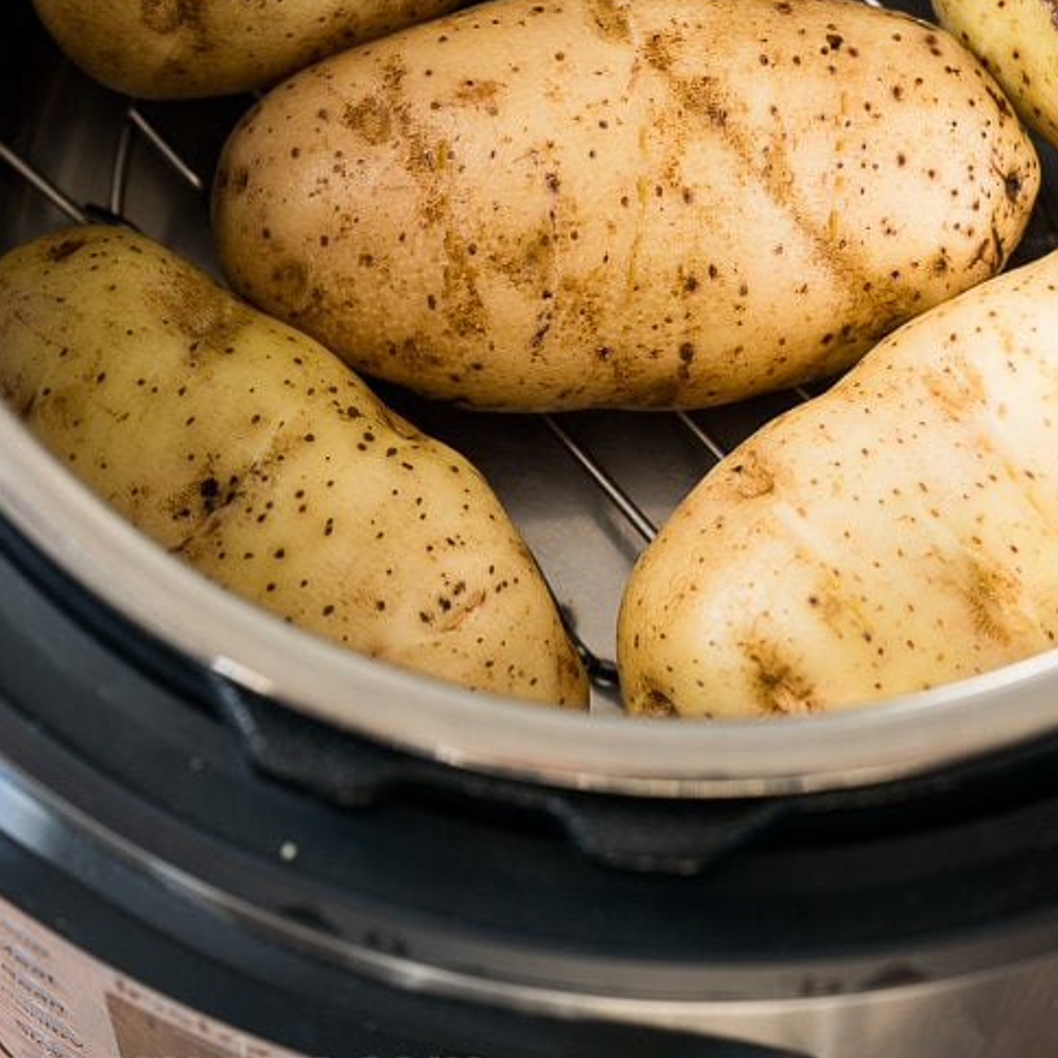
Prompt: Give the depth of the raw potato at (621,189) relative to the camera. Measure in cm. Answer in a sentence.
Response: From where the picture was taken, the raw potato at (621,189) is about 40.1 centimeters away.

